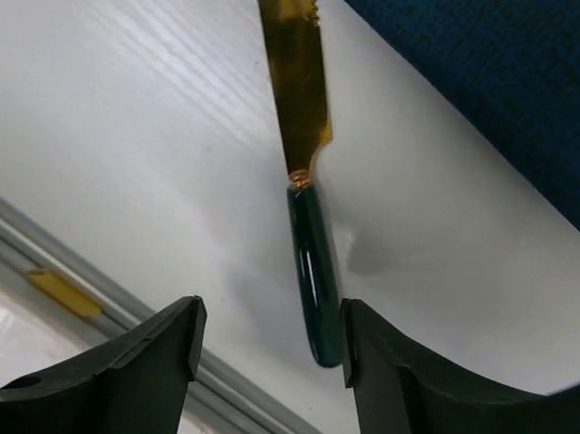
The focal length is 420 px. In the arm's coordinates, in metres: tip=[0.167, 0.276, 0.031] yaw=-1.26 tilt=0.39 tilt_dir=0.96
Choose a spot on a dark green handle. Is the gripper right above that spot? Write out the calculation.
Dark green handle: at (315, 267)
Spot straight below the gripper: (284, 275)
Gap right in the picture ≈ 0.013 m
Gap up in the picture ≈ 0.012 m
Picture right, in the arm's axes = (cos(yaw), sin(yaw)) = (cos(-1.26), sin(-1.26)) = (0.306, -0.952)
Picture up, in the arm's axes = (-sin(yaw), cos(yaw)) = (0.952, 0.306)
Move = gap right * picture right + gap up * picture up = 0.013 * (0.306, -0.952) + 0.012 * (0.952, 0.306) = (0.015, -0.009) m
Target = tip + move = (0.167, 0.276) + (0.015, -0.009) = (0.182, 0.267) m
Distance to move = sqrt(0.015^2 + (-0.009)^2) = 0.017 m
Lined up (within 0.02 m)? 0.017 < 0.02, so yes
